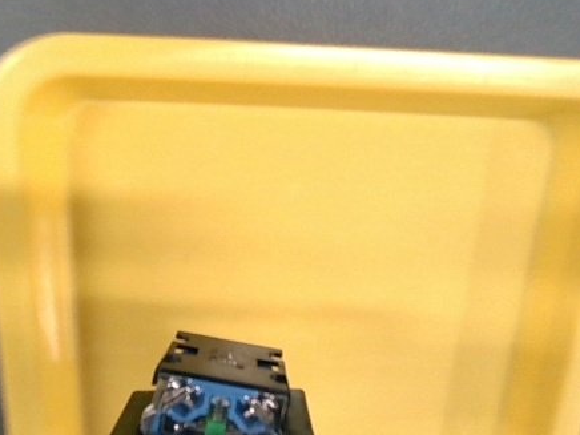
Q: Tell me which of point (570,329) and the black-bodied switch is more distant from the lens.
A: Point (570,329).
